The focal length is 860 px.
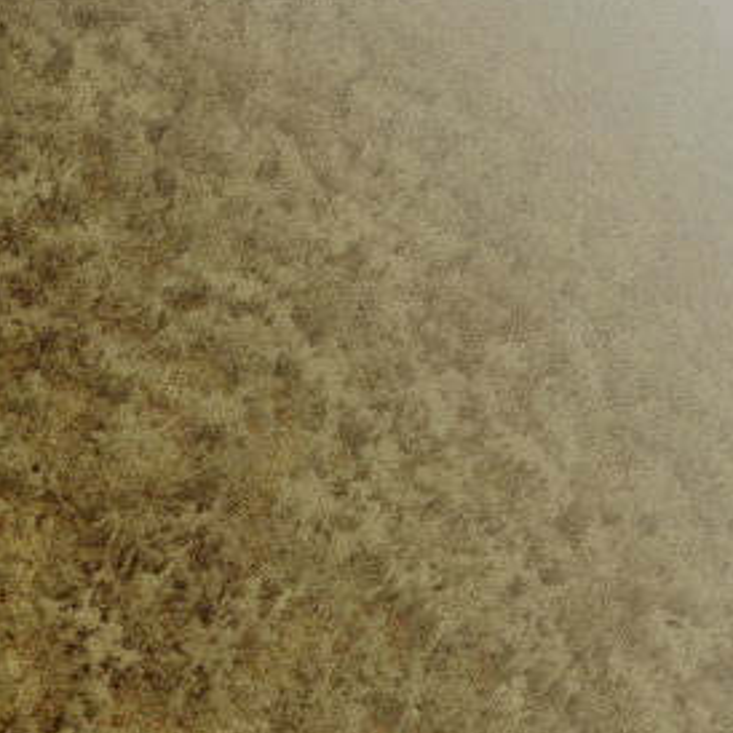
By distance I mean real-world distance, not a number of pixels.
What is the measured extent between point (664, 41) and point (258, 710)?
2457cm

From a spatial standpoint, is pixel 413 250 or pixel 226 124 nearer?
pixel 226 124

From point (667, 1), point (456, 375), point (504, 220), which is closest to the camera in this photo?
point (456, 375)

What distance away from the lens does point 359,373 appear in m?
6.98

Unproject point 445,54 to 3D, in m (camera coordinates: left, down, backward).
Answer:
(-1.15, -4.56, -11.95)

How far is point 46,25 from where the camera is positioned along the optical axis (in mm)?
6966

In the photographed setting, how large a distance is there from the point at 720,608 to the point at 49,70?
743 centimetres

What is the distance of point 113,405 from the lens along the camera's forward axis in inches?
220

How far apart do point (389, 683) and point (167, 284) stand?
118 inches

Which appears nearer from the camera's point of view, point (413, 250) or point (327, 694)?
point (327, 694)

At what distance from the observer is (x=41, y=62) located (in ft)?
21.5

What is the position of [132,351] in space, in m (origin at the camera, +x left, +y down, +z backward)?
(1.56, -0.13, -5.75)

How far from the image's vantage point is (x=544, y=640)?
643 centimetres

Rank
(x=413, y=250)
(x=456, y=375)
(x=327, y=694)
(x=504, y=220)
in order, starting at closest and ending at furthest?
(x=327, y=694) < (x=456, y=375) < (x=413, y=250) < (x=504, y=220)

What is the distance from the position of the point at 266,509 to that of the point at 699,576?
4.53 meters

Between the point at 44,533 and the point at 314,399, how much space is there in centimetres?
211

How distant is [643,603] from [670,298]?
18.9 ft

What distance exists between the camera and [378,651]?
222 inches

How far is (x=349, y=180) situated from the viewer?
28.2ft

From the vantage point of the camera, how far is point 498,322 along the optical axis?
8585 millimetres

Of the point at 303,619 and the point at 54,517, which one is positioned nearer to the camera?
the point at 54,517

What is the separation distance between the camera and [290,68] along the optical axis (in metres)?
8.70

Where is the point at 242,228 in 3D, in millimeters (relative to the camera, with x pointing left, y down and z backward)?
(1019, -1162, -6950)
